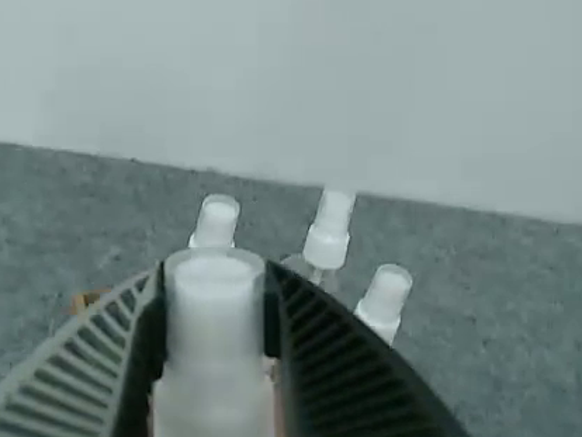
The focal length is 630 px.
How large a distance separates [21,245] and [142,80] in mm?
160

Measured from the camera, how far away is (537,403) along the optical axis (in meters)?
0.498

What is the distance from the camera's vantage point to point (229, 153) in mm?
568

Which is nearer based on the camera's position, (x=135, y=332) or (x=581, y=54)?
(x=135, y=332)

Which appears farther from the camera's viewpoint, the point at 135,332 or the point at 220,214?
the point at 220,214

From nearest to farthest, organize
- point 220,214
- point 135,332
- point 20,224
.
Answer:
point 135,332
point 220,214
point 20,224

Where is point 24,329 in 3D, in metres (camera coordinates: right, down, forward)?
(-0.157, 0.065, 0.371)

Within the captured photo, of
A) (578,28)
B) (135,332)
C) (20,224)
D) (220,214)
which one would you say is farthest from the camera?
(578,28)

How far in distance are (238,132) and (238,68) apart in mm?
65

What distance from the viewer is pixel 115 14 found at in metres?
0.451

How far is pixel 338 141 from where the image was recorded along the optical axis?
59.7cm

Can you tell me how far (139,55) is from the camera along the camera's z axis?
478 millimetres

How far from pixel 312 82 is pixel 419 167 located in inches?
6.70

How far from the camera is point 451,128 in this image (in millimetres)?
628

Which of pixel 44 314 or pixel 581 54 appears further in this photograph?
pixel 581 54

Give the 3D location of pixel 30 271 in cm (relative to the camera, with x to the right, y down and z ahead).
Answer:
(-16.9, 3.5, 40.5)

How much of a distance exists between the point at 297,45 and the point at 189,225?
0.562 ft

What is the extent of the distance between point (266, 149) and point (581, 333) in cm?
32.9

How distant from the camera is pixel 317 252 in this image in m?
0.346

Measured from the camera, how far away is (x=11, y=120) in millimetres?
483

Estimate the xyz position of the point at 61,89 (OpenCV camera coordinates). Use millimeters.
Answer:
(-178, -100, 477)

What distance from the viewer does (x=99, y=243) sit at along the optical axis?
448mm

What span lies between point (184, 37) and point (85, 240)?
172 mm
